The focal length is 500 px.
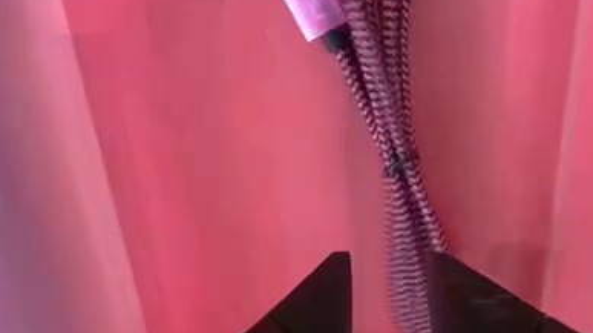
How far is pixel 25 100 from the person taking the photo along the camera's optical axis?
7.13 inches

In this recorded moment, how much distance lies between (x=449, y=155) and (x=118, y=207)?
0.131 metres

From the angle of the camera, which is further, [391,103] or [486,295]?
[391,103]

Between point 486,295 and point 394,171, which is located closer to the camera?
point 486,295

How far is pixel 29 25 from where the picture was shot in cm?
17.4

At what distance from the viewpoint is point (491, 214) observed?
0.574 feet

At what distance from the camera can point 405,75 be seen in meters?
0.147

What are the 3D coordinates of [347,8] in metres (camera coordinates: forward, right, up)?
(0.138, 0.014, 0.044)

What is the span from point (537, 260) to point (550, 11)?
89mm

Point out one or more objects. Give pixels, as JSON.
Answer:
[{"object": "magenta braided cable", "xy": [388, 137]}]

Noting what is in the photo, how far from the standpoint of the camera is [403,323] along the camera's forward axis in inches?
7.56

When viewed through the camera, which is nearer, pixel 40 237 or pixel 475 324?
pixel 475 324

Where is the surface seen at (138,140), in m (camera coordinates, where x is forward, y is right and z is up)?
(0.198, -0.060, 0.010)

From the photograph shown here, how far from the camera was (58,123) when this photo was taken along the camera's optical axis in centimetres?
18.8

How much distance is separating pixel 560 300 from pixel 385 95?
0.108 m

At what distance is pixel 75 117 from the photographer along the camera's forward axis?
18.9 centimetres

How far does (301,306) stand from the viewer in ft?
0.252

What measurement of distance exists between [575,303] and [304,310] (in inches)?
5.91
